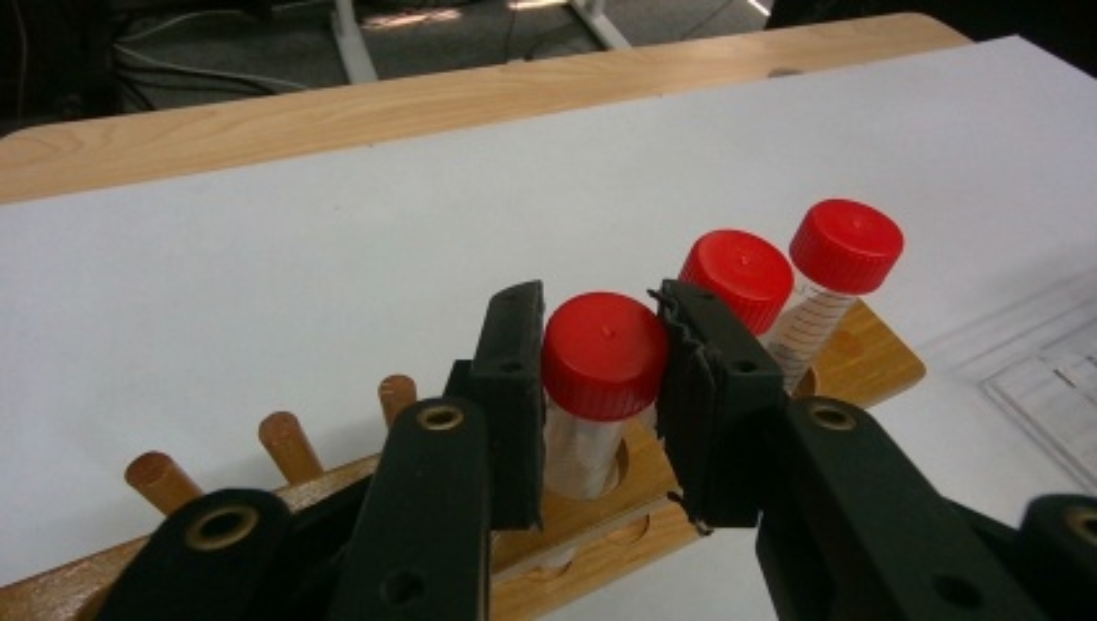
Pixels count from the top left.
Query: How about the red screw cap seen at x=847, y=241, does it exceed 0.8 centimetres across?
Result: yes
